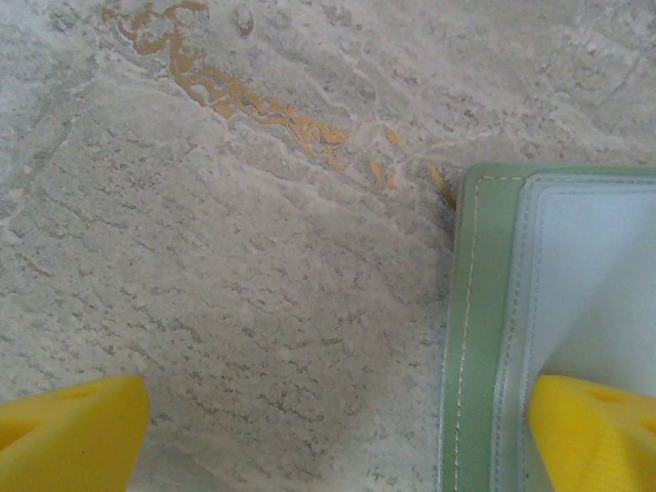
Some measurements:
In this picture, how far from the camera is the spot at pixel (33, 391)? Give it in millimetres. 106 mm
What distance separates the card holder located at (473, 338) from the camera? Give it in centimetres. 9.6 cm
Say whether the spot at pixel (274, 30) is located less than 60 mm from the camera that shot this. No
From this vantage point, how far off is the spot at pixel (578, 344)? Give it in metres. 0.095 m
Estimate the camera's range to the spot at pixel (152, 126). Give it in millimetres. 103 mm
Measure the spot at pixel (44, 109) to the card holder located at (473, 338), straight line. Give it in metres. 0.124 m
